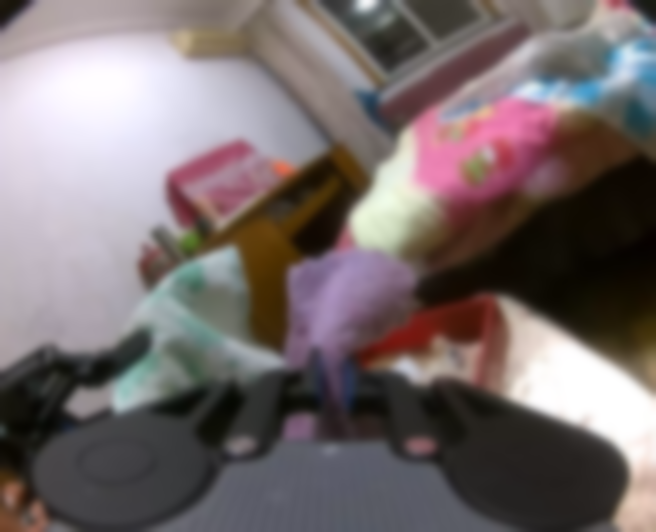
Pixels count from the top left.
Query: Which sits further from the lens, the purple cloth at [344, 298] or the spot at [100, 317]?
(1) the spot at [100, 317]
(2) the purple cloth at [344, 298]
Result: (1) the spot at [100, 317]
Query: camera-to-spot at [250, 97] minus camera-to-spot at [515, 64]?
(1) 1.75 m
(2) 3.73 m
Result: (1) 1.75 m
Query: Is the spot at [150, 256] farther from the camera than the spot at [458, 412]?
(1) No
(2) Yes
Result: (2) Yes
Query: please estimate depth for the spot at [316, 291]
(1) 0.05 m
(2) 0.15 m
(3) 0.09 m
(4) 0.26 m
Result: (2) 0.15 m
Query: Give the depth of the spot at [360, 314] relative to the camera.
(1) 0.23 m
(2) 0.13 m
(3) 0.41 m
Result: (2) 0.13 m
